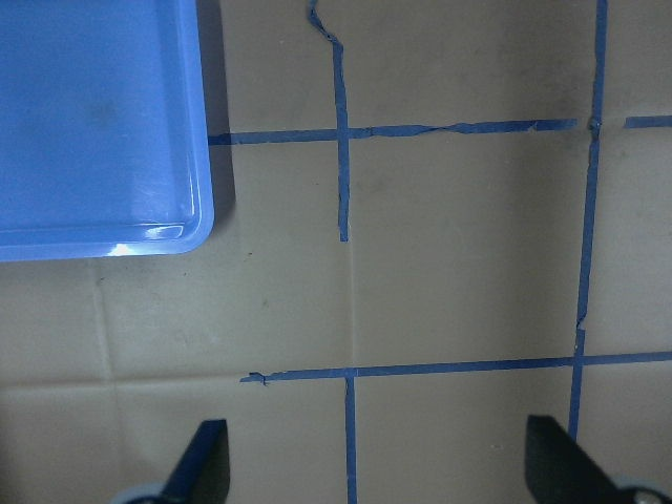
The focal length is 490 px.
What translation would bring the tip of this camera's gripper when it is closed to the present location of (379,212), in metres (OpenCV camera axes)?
(0.028, -0.096, 0.310)

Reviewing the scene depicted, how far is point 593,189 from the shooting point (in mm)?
470

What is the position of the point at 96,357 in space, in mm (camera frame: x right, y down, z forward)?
(-246, 107, 496)

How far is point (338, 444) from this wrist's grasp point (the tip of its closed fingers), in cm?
39.1

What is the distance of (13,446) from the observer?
20.30 inches

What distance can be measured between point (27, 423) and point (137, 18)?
1.385ft

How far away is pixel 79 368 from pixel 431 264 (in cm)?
37.2

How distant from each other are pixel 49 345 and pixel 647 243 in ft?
1.992

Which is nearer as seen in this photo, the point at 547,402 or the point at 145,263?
the point at 145,263

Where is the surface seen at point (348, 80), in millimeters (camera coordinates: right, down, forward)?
(9, -156, 443)

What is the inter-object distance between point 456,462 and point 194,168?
40.7cm

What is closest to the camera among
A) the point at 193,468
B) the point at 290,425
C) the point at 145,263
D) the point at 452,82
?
the point at 193,468

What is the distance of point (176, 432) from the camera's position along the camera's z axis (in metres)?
0.515

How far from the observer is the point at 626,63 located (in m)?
0.446

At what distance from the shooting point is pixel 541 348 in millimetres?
504

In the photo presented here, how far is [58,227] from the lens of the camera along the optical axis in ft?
1.527

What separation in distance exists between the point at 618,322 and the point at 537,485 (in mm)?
430

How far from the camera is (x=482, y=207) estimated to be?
18.55 inches

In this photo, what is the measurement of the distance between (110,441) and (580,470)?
0.523 meters

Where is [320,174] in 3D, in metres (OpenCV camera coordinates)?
(-0.016, -0.073, 0.461)

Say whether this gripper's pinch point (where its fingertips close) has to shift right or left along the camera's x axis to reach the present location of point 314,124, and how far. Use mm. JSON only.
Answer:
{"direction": "left", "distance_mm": 34}

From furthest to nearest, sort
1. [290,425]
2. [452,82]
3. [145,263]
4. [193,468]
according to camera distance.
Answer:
[290,425], [145,263], [452,82], [193,468]

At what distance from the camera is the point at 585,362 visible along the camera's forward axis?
509 mm

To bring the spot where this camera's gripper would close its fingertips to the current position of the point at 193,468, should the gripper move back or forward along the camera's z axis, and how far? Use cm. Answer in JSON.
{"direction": "back", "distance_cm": 4.4}

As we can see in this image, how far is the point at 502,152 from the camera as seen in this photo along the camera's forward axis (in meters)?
0.461

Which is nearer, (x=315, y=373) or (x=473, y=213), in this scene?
(x=473, y=213)

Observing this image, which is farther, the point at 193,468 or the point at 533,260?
the point at 533,260
